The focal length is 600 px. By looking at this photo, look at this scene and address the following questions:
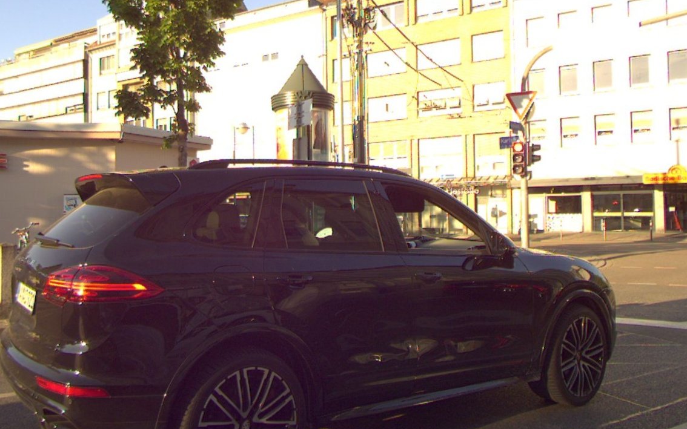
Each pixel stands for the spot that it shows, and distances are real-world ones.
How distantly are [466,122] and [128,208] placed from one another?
38849 millimetres

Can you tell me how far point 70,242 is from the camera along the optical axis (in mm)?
2748

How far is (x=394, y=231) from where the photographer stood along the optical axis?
5249mm

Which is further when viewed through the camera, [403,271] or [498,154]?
[498,154]

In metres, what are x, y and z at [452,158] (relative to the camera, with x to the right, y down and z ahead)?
(7.14, -3.64, 40.92)

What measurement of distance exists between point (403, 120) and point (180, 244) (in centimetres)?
4006

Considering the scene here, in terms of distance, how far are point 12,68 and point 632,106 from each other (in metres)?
60.2

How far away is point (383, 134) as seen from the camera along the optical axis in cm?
4284

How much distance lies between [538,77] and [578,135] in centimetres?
702

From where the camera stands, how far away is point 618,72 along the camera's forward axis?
36.3m

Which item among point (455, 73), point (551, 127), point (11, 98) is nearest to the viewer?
point (551, 127)

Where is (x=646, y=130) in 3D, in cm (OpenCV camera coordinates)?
(1680, -457, 3593)

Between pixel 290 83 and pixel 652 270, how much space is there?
9.38 meters

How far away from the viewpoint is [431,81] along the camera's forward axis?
4112cm

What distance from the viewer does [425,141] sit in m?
41.7

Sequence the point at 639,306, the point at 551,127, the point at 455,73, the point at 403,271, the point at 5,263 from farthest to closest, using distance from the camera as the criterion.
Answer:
1. the point at 455,73
2. the point at 551,127
3. the point at 639,306
4. the point at 403,271
5. the point at 5,263

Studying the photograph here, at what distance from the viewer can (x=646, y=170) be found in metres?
34.2

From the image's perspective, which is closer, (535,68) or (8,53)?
(535,68)

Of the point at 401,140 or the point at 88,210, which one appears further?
the point at 401,140

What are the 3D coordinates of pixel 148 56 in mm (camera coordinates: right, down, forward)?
(-3298, -2562, 9653)

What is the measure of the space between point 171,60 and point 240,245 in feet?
24.3

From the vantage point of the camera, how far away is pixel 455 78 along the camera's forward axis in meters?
40.5

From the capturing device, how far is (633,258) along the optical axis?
17520mm
